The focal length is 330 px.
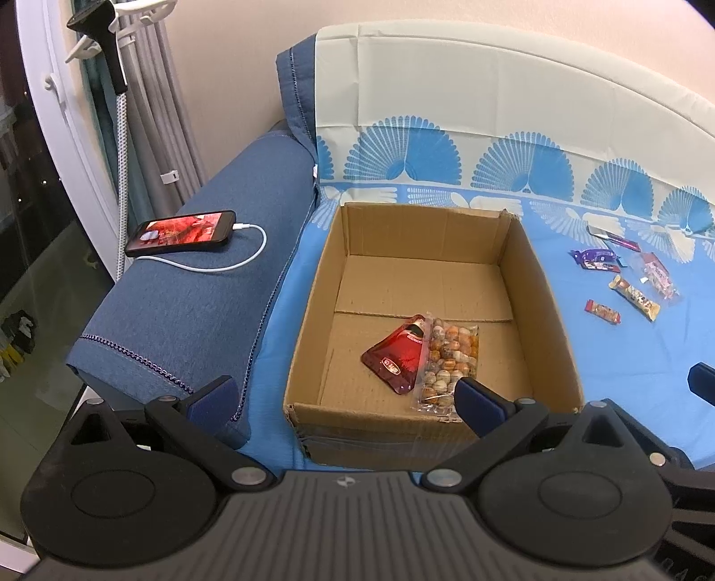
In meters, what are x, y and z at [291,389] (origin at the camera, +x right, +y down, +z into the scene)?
(-0.051, 0.082, 0.286)

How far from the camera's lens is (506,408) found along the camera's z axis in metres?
0.095

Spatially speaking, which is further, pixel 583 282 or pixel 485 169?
pixel 485 169

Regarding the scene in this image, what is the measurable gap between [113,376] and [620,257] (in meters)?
0.884

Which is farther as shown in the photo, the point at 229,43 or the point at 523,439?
the point at 229,43

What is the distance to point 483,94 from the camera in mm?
585

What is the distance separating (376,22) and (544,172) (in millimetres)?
522

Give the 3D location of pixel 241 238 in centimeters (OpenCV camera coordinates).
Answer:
(-14.6, -8.1, 43.0)

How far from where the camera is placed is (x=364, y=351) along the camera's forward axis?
428mm

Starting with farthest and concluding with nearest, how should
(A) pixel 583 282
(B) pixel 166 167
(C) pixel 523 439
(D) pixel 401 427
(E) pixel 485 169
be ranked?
(B) pixel 166 167 → (E) pixel 485 169 → (A) pixel 583 282 → (D) pixel 401 427 → (C) pixel 523 439

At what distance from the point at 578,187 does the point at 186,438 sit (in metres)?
0.896

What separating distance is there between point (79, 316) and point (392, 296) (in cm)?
113.4

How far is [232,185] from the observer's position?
53.2 centimetres

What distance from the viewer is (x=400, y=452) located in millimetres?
299

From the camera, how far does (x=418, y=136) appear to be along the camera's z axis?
666 millimetres

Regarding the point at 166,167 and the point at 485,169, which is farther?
the point at 166,167

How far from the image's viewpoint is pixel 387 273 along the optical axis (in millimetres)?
529

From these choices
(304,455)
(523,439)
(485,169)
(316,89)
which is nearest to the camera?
(523,439)

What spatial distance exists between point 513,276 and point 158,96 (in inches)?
39.75

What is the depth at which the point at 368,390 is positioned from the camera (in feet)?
1.269

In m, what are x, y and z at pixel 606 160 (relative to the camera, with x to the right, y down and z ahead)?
(0.642, -0.343, 0.589)

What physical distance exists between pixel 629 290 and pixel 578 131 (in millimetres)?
396

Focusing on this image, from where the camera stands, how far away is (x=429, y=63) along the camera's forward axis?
56.8 cm
